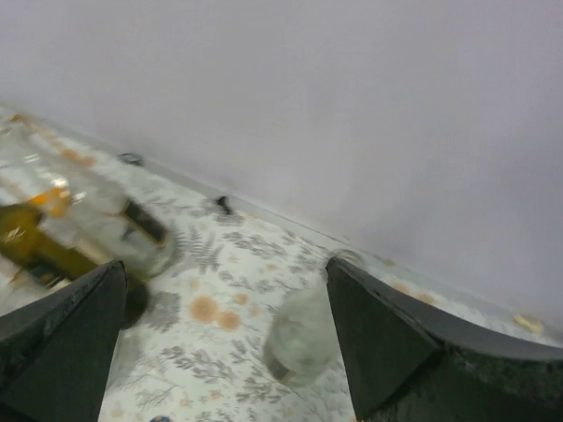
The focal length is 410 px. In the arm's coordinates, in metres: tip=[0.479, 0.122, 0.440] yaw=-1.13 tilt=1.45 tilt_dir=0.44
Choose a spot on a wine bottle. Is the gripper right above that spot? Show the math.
Wine bottle: at (118, 227)
Going straight down, the gripper lands at: (228, 416)
Offset right in the picture ≈ -0.145 m
Offset up in the picture ≈ 0.213 m
Picture right, in the arm's axes = (cos(yaw), sin(yaw)) = (cos(-1.13), sin(-1.13)) = (0.427, -0.904)
Picture up, in the arm's axes = (-sin(yaw), cos(yaw)) = (0.904, 0.427)
Move = offset right * picture right + offset up * picture up = -0.145 * (0.427, -0.904) + 0.213 * (0.904, 0.427) = (0.131, 0.222) m
Goal = tip + move = (0.479, 0.122) + (0.131, 0.222) = (0.610, 0.344) m
Length of the move = sqrt(0.131^2 + 0.222^2) = 0.258 m
Lined up (within 0.02 m)? 0.258 >= 0.02, so no
